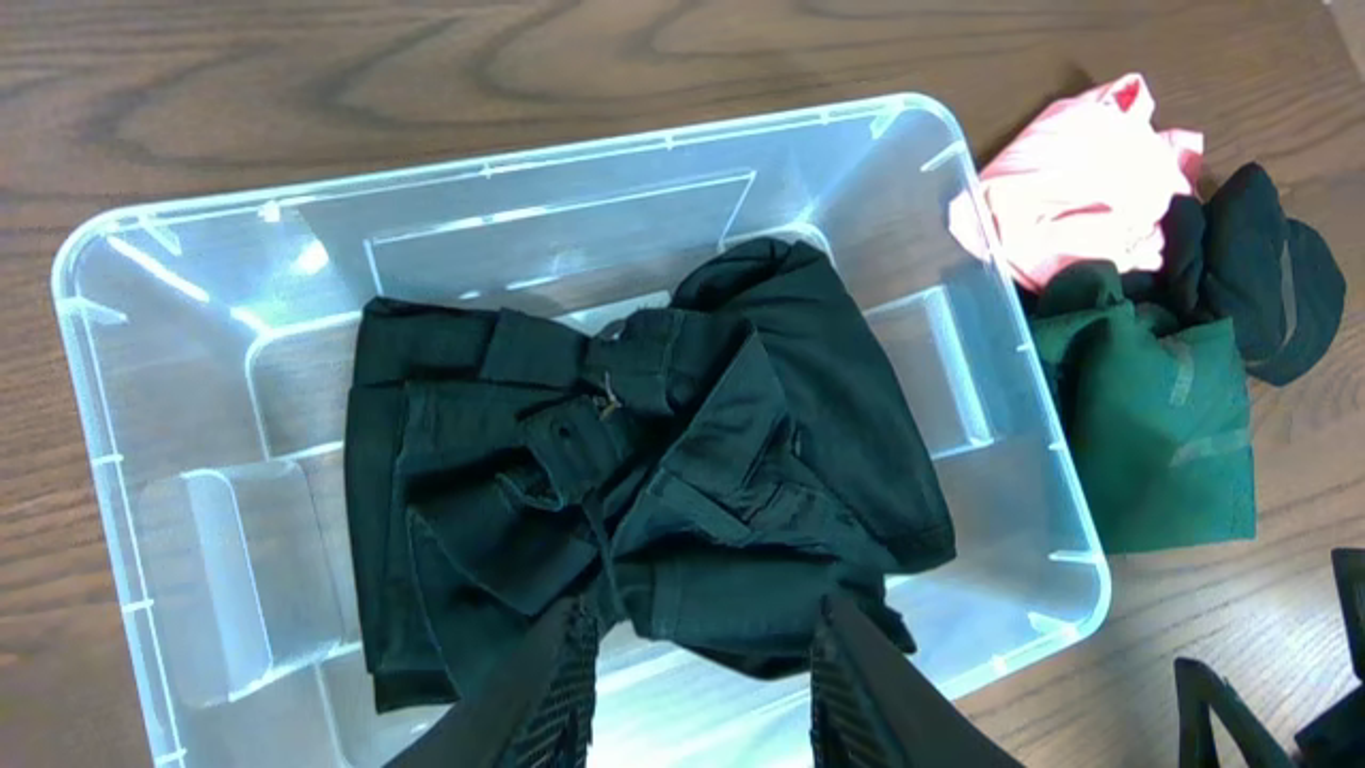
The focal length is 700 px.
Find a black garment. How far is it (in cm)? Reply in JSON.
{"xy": [675, 468], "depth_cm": 32.9}
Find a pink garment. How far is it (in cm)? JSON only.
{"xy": [1082, 182], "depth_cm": 47.6}
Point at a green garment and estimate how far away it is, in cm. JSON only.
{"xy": [1144, 376], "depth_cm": 41.1}
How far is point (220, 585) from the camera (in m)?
0.274
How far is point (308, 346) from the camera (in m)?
0.364
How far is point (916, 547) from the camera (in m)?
0.379
